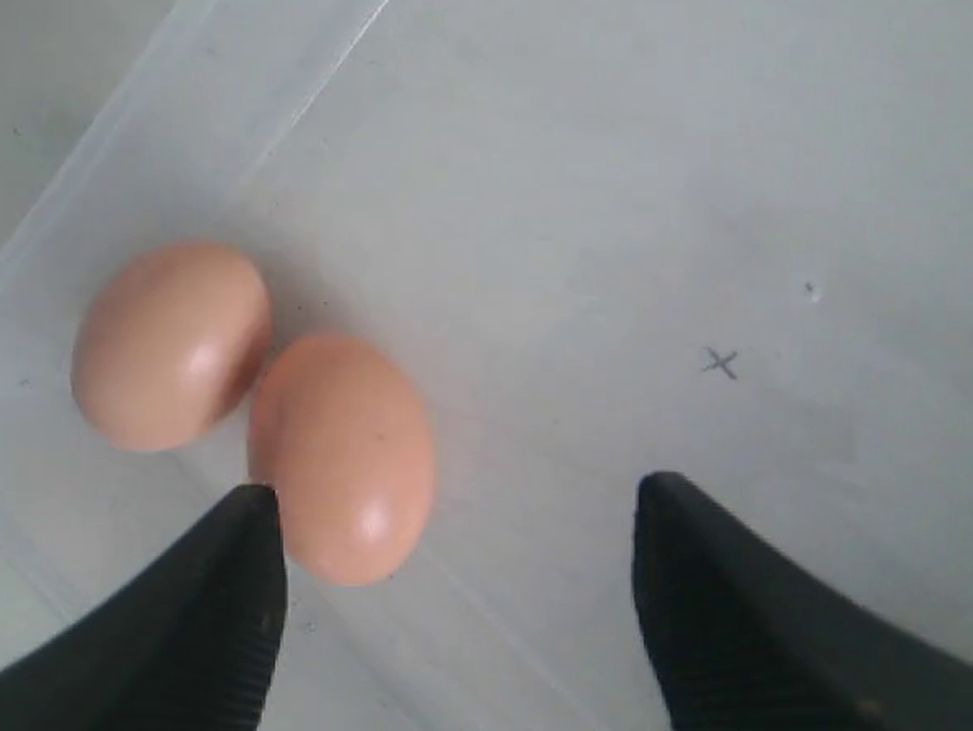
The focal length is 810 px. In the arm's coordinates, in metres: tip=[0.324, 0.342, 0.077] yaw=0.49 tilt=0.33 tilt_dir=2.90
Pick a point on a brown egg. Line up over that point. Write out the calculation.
Brown egg: at (174, 338)
Spot straight below the gripper: (535, 398)
Offset right in the image ≈ -0.080 m
Offset up in the image ≈ 0.016 m
Image right, in the arm's axes = (cos(yaw), sin(yaw)) = (cos(0.49), sin(0.49)) = (0.882, 0.471)
Image up, in the arm's axes = (-sin(yaw), cos(yaw)) = (-0.471, 0.882)
Move = offset right × image right + offset up × image up = -0.080 × (0.882, 0.471) + 0.016 × (-0.471, 0.882) = (-0.078, -0.024) m
Goal = tip + move = (0.324, 0.342) + (-0.078, -0.024) = (0.246, 0.318) m
Length of the move = √((-0.078)² + (-0.024)²) = 0.082 m
Lined up before moving (within 0.02 m)? 0.082 ≥ 0.02, so no
